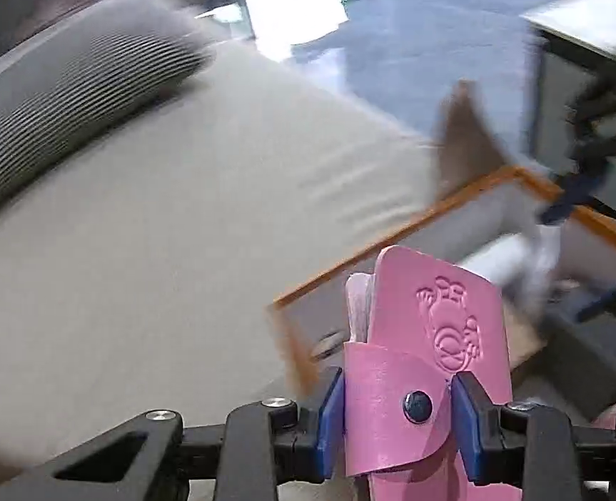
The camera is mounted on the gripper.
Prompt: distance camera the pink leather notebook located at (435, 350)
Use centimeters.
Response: 15.6 cm

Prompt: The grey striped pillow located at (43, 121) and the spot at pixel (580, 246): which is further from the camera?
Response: the grey striped pillow located at (43, 121)

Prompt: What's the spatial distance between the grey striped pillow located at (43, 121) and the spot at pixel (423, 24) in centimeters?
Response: 137.8 cm

